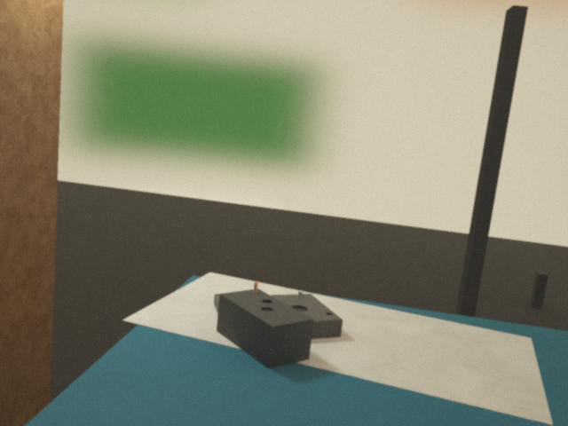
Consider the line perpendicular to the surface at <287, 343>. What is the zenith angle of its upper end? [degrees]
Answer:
90 deg.
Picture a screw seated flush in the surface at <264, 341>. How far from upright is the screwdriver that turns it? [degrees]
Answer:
90 deg.
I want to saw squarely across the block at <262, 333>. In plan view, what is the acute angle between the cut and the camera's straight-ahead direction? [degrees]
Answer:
53 deg.
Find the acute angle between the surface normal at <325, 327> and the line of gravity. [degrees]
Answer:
90 deg.
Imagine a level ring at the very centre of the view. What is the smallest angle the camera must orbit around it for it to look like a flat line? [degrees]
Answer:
10 deg.
